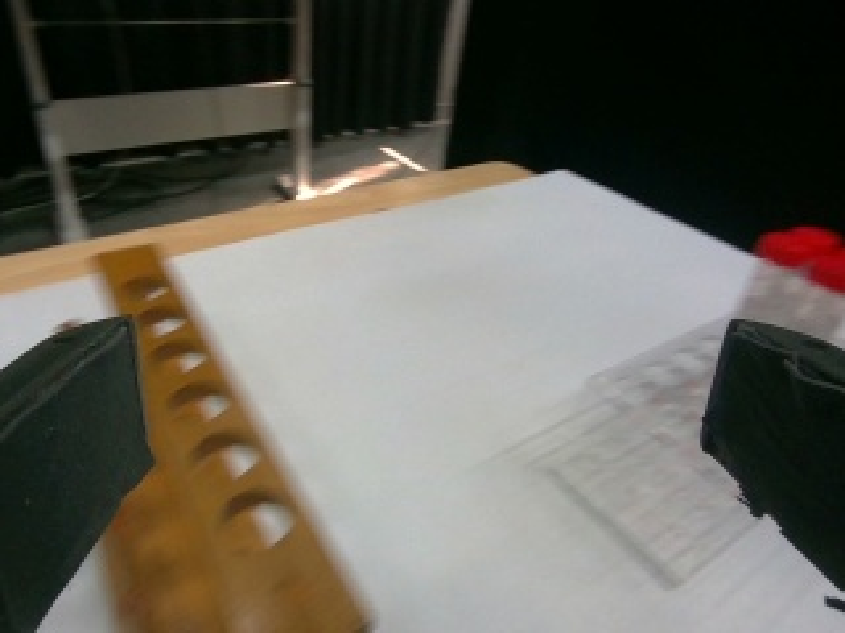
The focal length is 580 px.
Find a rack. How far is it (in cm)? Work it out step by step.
Pixel: (120, 122)
Edge pixels: (35, 121), (310, 121)
Size in the image = 310 - 35 = 275 px
Real size ≈ 77.8 cm
Depth = focal length × real size / size in the image = 580 × 77.8 / 275 = 164.1 cm
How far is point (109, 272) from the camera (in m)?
0.294
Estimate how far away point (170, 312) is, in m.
0.272
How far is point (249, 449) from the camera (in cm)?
21.0
